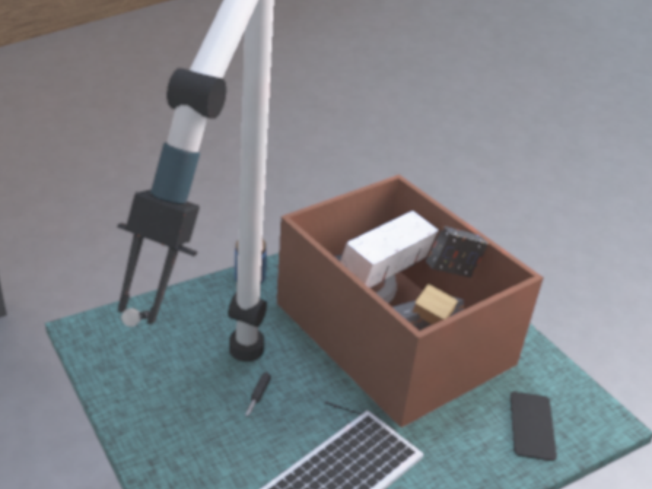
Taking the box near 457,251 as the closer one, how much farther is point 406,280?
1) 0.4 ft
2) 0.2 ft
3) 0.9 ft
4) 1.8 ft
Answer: 3
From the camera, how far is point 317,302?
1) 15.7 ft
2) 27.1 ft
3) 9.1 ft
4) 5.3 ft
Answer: 4
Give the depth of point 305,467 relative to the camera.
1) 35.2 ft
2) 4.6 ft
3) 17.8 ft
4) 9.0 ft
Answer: 2
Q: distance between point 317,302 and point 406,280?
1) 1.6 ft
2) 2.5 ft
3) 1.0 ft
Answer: 3
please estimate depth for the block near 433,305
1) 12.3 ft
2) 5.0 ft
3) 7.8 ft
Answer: 2
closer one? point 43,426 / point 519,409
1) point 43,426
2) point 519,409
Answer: 2
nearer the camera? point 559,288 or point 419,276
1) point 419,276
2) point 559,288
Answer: 1
